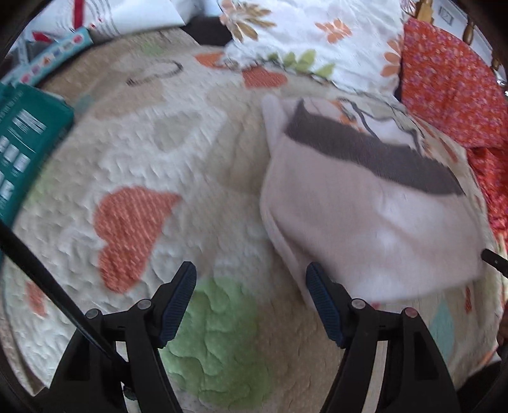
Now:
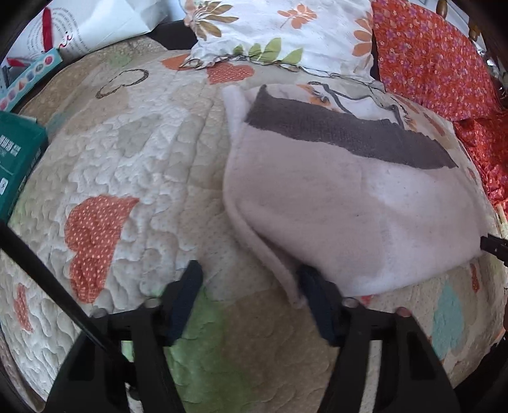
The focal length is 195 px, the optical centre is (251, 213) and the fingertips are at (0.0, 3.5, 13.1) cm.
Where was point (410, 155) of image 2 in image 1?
[424, 181]
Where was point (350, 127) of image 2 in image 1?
[375, 150]
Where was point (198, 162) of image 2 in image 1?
[238, 166]
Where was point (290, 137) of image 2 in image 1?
[323, 154]
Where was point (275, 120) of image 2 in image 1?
[310, 136]
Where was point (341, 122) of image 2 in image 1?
[367, 144]
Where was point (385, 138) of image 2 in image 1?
[404, 164]
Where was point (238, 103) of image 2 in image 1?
[277, 114]
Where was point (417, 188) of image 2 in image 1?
[427, 214]
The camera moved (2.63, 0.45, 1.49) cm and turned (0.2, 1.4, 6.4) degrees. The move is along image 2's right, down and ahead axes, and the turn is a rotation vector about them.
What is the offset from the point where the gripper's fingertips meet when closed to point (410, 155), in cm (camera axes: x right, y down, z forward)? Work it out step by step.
Same point in image 1: (424, 181)
Lens distortion: too large to triangulate
Estimated depth ≈ 18.5 cm
Right of the camera ≈ 21.0 cm
Down from the camera ≈ -7.6 cm
From the fingertips = (right, down, depth) - fingertips = (21.0, -7.6, 18.5) - (0.0, 3.5, 13.1) = (21.0, -11.1, 5.4) cm
Between the fingers? no
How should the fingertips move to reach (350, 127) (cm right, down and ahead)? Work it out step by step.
Same point in image 1: (375, 150)
Lens distortion: too large to triangulate
Estimated depth ≈ 18.9 cm
Right of the camera ≈ 11.5 cm
Down from the camera ≈ -9.9 cm
From the fingertips = (right, down, depth) - fingertips = (11.5, -9.9, 18.9) - (0.0, 3.5, 13.1) = (11.5, -13.4, 5.8) cm
Between the fingers? no
